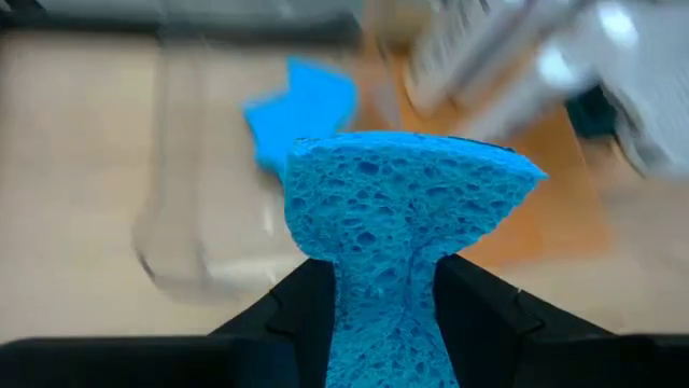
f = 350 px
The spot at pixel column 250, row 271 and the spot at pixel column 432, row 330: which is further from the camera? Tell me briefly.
The spot at pixel column 250, row 271 is farther.
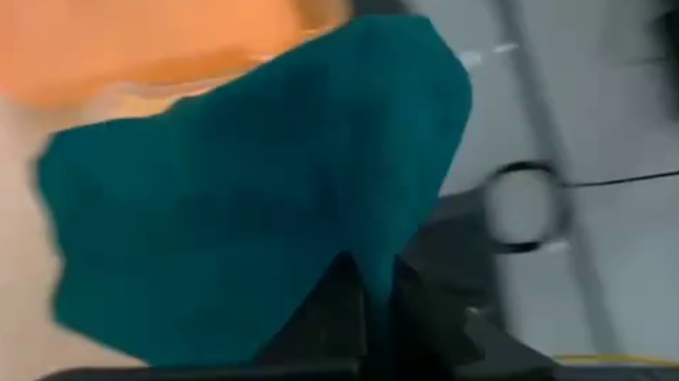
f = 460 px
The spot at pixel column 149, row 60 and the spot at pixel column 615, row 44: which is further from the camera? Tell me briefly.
The spot at pixel column 615, row 44 is farther.
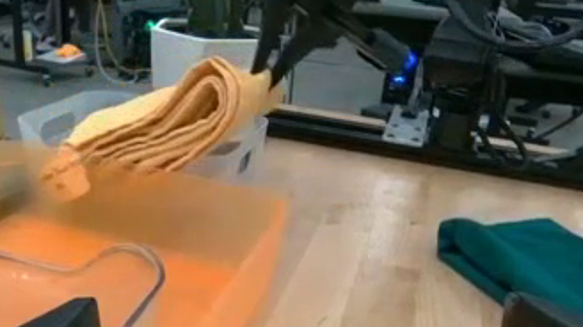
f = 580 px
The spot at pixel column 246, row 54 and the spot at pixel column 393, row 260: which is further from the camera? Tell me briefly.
The spot at pixel column 246, row 54 is farther.
